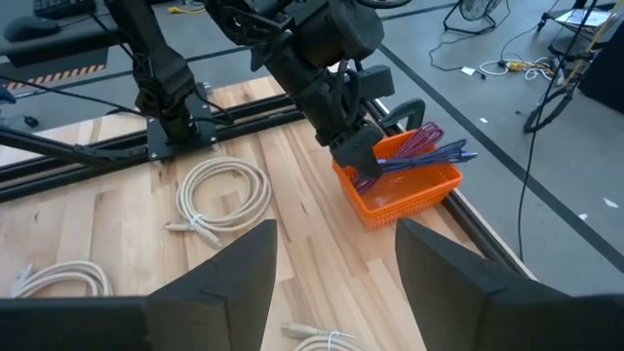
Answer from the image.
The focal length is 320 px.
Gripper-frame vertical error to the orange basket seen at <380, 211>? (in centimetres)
It's 12.9 centimetres down.

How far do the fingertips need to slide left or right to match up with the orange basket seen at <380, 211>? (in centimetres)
Close to 8.1 centimetres right.

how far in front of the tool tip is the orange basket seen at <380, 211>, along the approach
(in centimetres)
The orange basket seen at <380, 211>: 27.2 centimetres.

